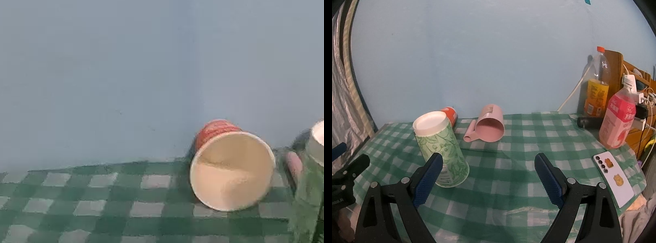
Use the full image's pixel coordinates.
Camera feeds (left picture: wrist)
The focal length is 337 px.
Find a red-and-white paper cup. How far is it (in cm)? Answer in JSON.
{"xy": [231, 171], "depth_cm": 41.2}
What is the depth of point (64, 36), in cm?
39.3
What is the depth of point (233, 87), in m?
0.43
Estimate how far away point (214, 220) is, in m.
0.34
